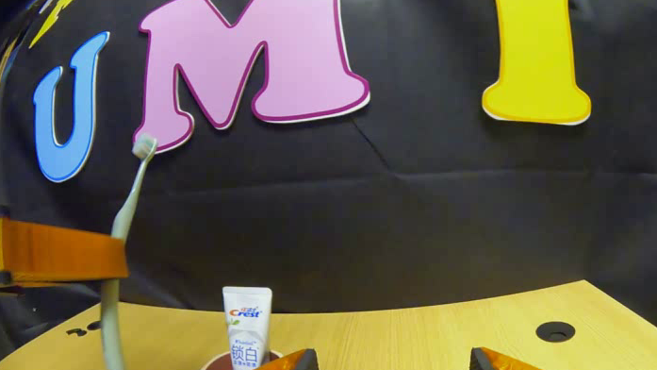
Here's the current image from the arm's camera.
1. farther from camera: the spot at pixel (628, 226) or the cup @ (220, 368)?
spot at pixel (628, 226)
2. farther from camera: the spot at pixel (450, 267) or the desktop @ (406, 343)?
spot at pixel (450, 267)
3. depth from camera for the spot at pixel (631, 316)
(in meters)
0.217
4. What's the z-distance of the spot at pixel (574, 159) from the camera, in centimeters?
32.9
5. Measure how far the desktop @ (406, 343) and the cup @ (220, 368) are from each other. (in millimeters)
246
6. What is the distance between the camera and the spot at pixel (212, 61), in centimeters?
38.0
